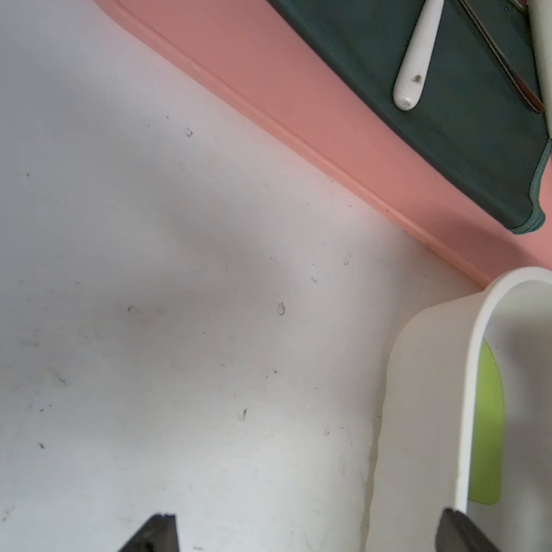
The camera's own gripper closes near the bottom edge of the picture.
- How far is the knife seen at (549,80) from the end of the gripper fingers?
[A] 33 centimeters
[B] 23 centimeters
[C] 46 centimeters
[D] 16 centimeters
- [A]
